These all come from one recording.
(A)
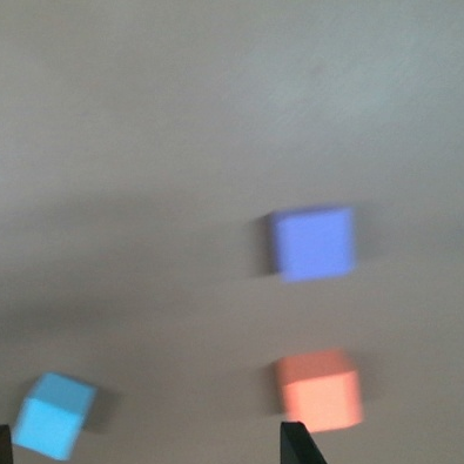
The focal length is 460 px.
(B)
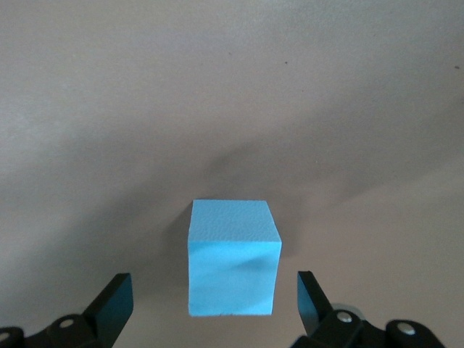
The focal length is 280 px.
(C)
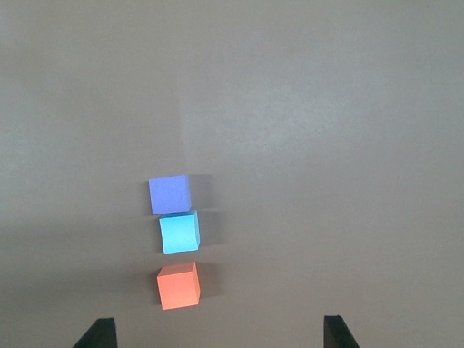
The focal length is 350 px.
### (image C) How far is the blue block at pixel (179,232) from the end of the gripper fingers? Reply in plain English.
Measured from the fingertips, the blue block at pixel (179,232) is 44.0 cm away.

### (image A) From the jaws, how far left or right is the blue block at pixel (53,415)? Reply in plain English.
With respect to the gripper tips, the lateral displacement of the blue block at pixel (53,415) is 12.0 cm left.

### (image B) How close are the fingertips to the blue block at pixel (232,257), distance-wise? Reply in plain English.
From the end effector fingertips to the blue block at pixel (232,257) it is 1.5 cm.

